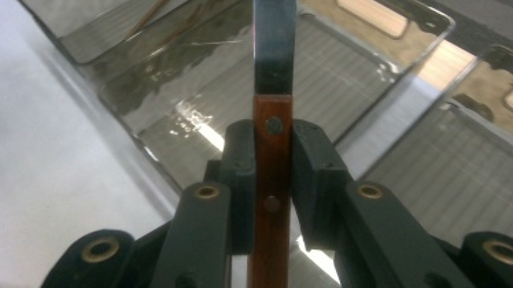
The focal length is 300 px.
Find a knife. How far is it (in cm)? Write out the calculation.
Position in the image: (270, 84)
Edges: (254, 123), (292, 123)
Size in pixels = 292 - 254 = 38 px
Real size: about 1.1 cm
Distance = focal length * real size / size in pixels = 300 * 1.1 / 38 = 8.7 cm
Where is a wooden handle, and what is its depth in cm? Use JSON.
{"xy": [272, 106], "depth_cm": 9.0}
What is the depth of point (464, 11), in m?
1.295
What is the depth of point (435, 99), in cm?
29.8
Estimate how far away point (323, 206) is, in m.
0.072
